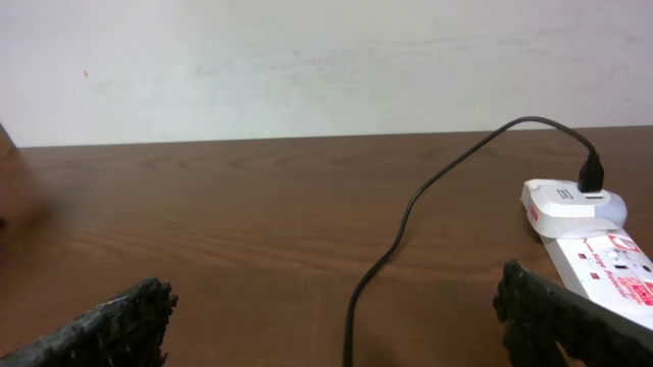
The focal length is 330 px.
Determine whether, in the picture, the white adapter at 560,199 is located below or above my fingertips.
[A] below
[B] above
[B]
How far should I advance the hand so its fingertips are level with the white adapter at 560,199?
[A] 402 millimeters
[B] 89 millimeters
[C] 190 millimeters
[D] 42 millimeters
[C]
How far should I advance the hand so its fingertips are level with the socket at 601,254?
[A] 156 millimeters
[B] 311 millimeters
[A]
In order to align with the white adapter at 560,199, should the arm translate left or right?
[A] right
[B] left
[A]
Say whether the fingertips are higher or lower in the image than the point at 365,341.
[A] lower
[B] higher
[B]
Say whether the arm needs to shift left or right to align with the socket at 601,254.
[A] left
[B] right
[B]
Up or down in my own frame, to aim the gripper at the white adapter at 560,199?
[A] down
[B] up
[A]
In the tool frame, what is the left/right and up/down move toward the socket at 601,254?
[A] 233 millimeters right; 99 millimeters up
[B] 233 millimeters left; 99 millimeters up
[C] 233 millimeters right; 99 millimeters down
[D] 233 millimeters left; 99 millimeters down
[C]
